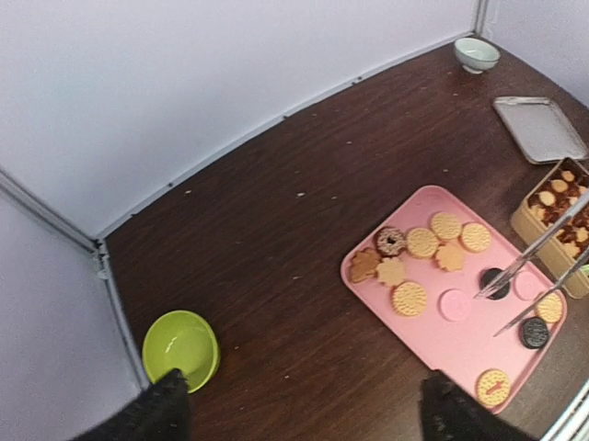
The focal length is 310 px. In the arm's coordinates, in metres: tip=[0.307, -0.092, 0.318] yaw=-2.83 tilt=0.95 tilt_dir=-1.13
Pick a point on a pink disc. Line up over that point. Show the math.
Pink disc: at (455, 302)
Where the gripper would land: (346, 389)
Gap right in the picture ~ 0.154 m
Gap up in the picture ~ 0.104 m
Picture right, in the arm's axes = (cos(yaw), sin(yaw)) = (cos(-2.83), sin(-2.83)) = (-0.952, -0.307)
Picture up, in the arm's axes = (-sin(yaw), cos(yaw)) = (0.307, -0.952)
Move = gap right * picture right + gap up * picture up = 0.154 * (-0.952, -0.307) + 0.104 * (0.307, -0.952) = (-0.115, -0.146) m
Goal = tip + move = (0.307, -0.092) + (-0.115, -0.146) = (0.192, -0.238) m
Length of the move = sqrt((-0.115)**2 + (-0.146)**2) = 0.186 m
Lined up already (within 0.02 m)? 0.186 >= 0.02, so no
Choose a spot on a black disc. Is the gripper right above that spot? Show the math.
Black disc: at (535, 334)
Where the gripper would land: (346, 389)
Gap right in the picture ~ 0.269 m
Gap up in the picture ~ 0.039 m
Picture right, in the arm's axes = (cos(yaw), sin(yaw)) = (cos(-2.83), sin(-2.83)) = (-0.952, -0.307)
Picture up, in the arm's axes = (-sin(yaw), cos(yaw)) = (0.307, -0.952)
Move = gap right * picture right + gap up * picture up = 0.269 * (-0.952, -0.307) + 0.039 * (0.307, -0.952) = (-0.244, -0.120) m
Goal = tip + move = (0.307, -0.092) + (-0.244, -0.120) = (0.063, -0.212) m
Length of the move = sqrt((-0.244)**2 + (-0.120)**2) = 0.272 m
Lined up (within 0.02 m)? 0.272 >= 0.02, so no
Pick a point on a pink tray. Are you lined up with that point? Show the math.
Pink tray: at (463, 349)
Where the gripper would land: (346, 389)
Gap right in the picture ~ 0.158 m
Gap up in the picture ~ 0.038 m
Picture right, in the arm's axes = (cos(yaw), sin(yaw)) = (cos(-2.83), sin(-2.83)) = (-0.952, -0.307)
Picture up, in the arm's axes = (-sin(yaw), cos(yaw)) = (0.307, -0.952)
Move = gap right * picture right + gap up * picture up = 0.158 * (-0.952, -0.307) + 0.038 * (0.307, -0.952) = (-0.139, -0.085) m
Goal = tip + move = (0.307, -0.092) + (-0.139, -0.085) = (0.168, -0.177) m
Length of the move = sqrt((-0.139)**2 + (-0.085)**2) = 0.163 m
Lined up (within 0.02 m)? 0.163 >= 0.02, so no
